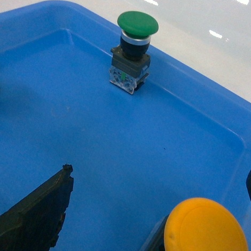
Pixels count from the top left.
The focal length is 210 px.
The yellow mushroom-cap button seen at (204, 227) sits 3.0 cm from the gripper's fingertips.
